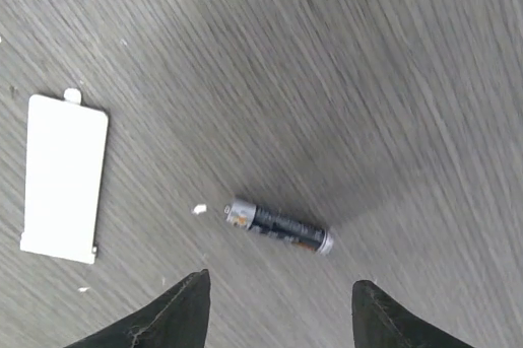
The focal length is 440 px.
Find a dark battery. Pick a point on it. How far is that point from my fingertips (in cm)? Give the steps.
Where the fingertips would meet: at (278, 283), depth ≈ 14.9 cm
Dark battery: at (248, 216), depth ≈ 16.7 cm
Forward = object depth - fingertip depth = 16.7 - 14.9 = 1.8 cm
Right of the fingertips ≈ -1.2 cm
Down from the fingertips ≈ -2.3 cm
Distance = sqrt(forward^2 + right^2 + down^2) = sqrt(1.8^2 + (-1.2)^2 + (-2.3)^2) = 3.2 cm
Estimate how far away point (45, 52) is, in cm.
13.3
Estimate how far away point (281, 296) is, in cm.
19.3
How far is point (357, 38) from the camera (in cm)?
14.0
